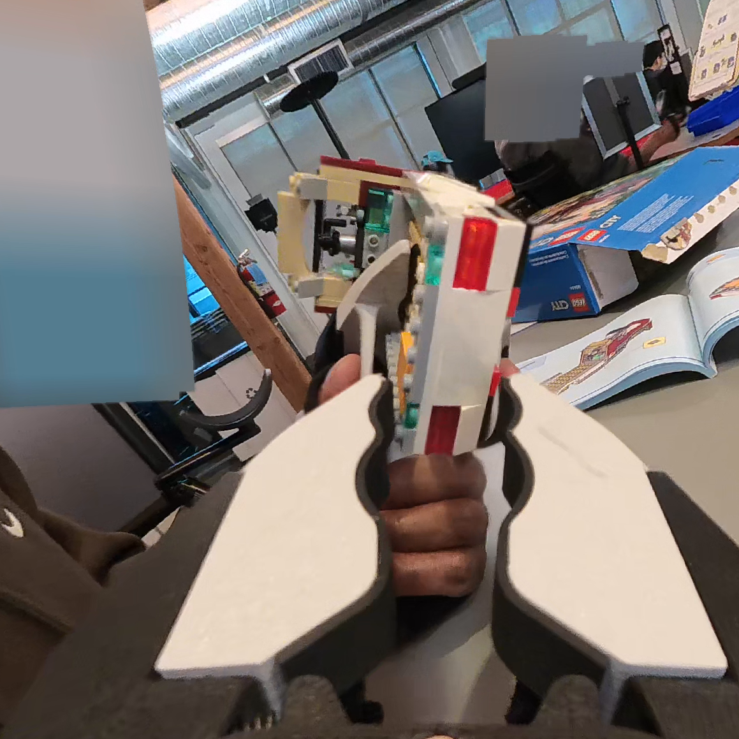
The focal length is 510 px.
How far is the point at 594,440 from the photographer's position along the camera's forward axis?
95 millimetres

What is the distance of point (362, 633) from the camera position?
0.069m

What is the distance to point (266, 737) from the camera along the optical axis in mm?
52

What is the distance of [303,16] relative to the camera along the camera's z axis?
5008mm

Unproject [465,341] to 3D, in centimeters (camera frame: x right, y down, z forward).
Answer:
(2.6, -0.6, 13.2)

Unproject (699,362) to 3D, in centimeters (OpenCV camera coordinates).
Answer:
(20.3, -0.3, 28.6)

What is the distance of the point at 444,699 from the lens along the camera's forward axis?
0.199m

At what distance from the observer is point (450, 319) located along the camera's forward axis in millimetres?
130

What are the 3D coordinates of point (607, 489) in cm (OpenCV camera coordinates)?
(4.2, 2.1, 8.2)

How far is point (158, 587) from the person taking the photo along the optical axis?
0.076 m

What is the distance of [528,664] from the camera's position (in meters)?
0.066

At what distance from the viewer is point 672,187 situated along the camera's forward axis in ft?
1.533
